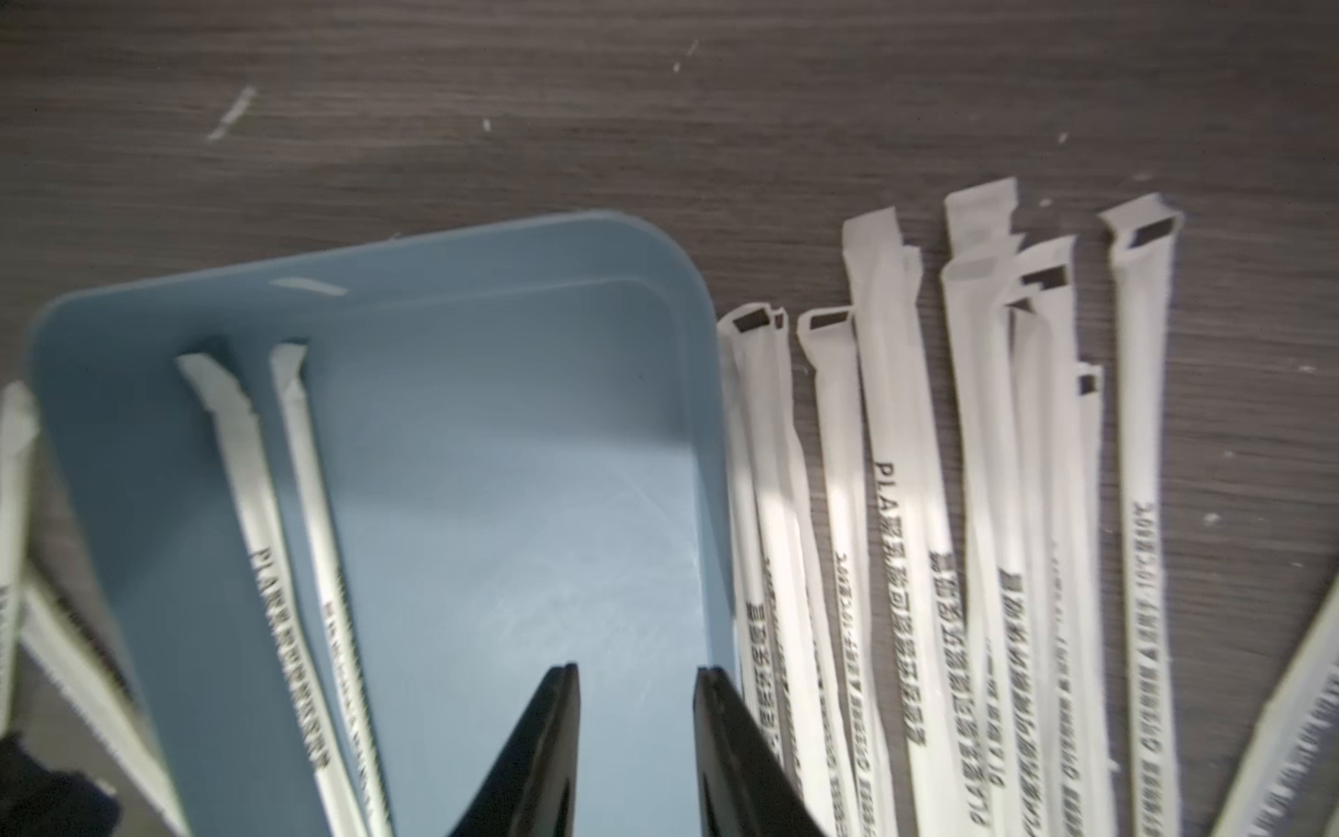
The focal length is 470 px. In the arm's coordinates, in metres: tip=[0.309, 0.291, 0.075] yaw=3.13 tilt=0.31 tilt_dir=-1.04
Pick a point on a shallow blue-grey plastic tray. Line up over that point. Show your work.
Shallow blue-grey plastic tray: at (513, 385)
Going straight down, the gripper lands at: (683, 555)
Offset right in the picture ~ -0.053 m
Offset up in the picture ~ 0.050 m
Picture right, in the arm's axes = (cos(yaw), sin(yaw)) = (cos(3.13), sin(3.13)) = (-1.000, 0.012)
Picture up, in the arm's axes = (-sin(yaw), cos(yaw)) = (-0.012, -1.000)
Move = offset right * picture right + offset up * picture up = -0.053 * (-1.000, 0.012) + 0.050 * (-0.012, -1.000) = (0.052, -0.051) m
New position = tip + move = (0.309, 0.291) + (0.052, -0.051) = (0.361, 0.240) m
Distance to move = sqrt(0.052**2 + (-0.051)**2) = 0.073 m
Lined up already (within 0.02 m)? 0.073 >= 0.02, so no
